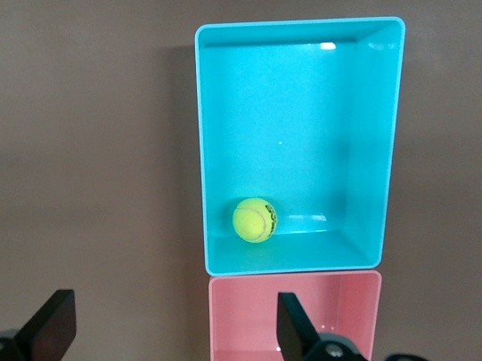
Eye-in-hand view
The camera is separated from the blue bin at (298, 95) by 51 centimeters.
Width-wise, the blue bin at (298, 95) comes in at 26 centimeters.
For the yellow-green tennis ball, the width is 7 centimeters.
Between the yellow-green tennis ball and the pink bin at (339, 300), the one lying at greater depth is the pink bin.
